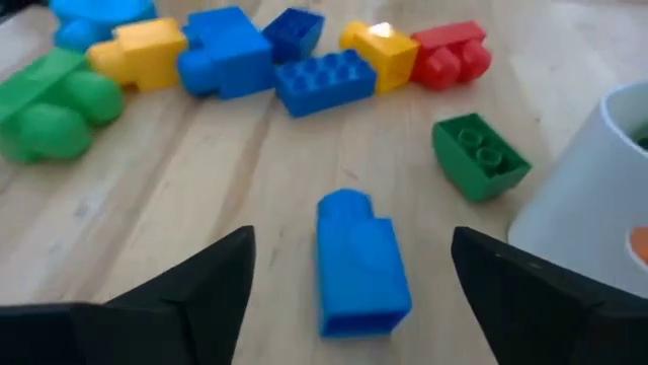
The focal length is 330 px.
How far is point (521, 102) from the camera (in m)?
0.251
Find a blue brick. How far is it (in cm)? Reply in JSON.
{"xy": [360, 266], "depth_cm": 12.4}
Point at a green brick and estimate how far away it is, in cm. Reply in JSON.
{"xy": [479, 153], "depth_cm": 18.1}
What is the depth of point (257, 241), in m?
0.160
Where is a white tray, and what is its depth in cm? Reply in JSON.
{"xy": [597, 203], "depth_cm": 11.4}
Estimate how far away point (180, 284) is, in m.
0.067
